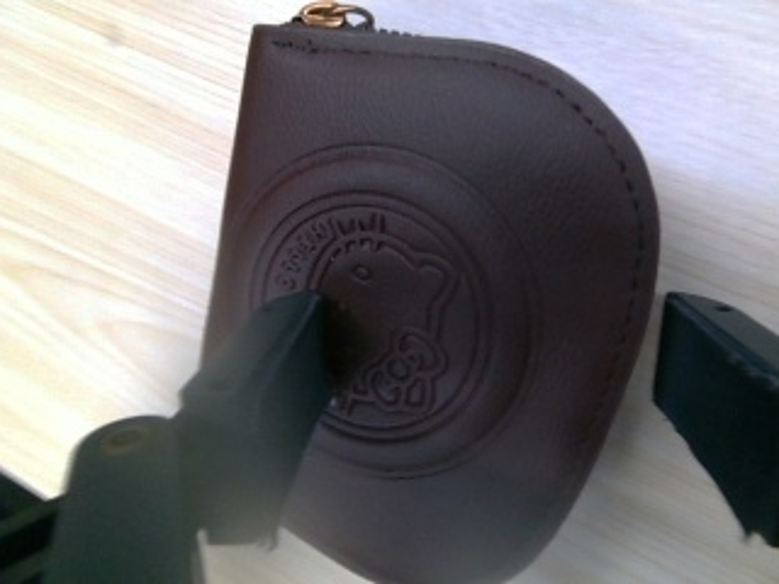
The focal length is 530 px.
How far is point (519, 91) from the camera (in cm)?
8.6
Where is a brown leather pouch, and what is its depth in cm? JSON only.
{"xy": [441, 198], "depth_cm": 9.2}
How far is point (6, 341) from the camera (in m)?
0.171
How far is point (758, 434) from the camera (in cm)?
7.0
